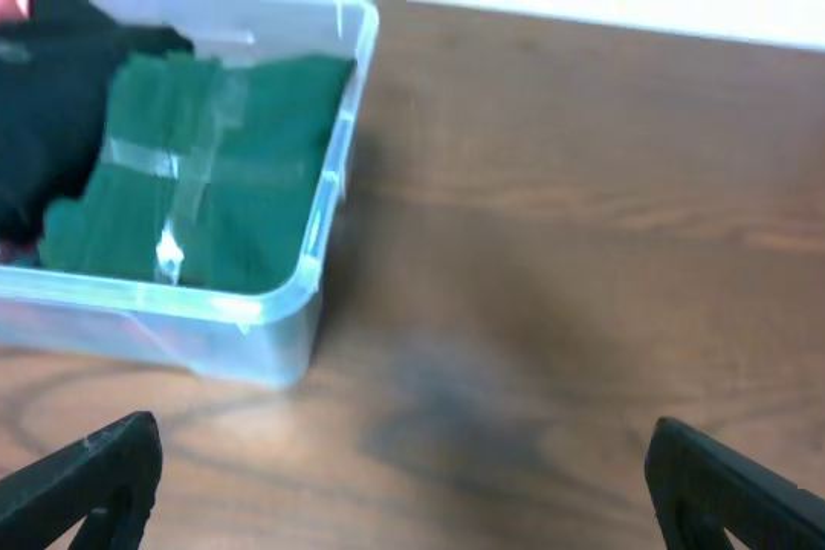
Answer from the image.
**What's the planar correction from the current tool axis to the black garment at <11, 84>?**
left 21.2 cm and up 5.4 cm

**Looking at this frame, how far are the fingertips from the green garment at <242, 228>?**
19.7 cm

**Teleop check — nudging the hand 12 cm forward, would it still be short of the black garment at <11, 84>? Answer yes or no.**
yes

